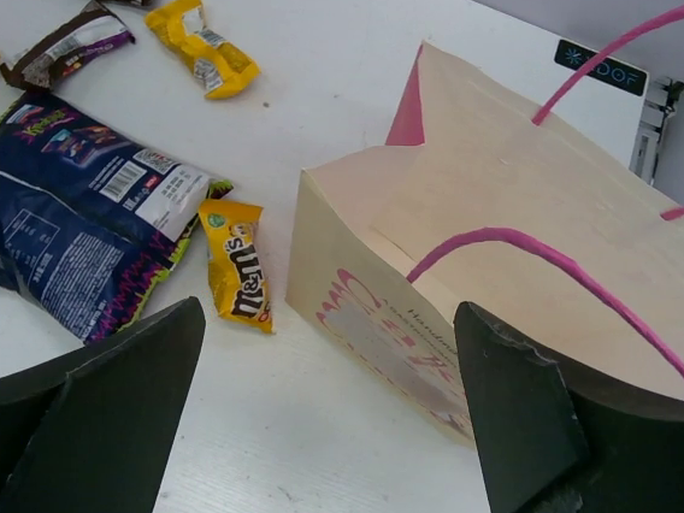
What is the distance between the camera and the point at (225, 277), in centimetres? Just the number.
41.4
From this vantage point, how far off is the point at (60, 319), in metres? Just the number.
0.373
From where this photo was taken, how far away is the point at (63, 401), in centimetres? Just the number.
7.8
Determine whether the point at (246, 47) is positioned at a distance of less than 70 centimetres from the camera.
yes
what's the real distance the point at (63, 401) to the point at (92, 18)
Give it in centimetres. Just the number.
50.4
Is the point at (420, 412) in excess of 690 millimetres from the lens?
no
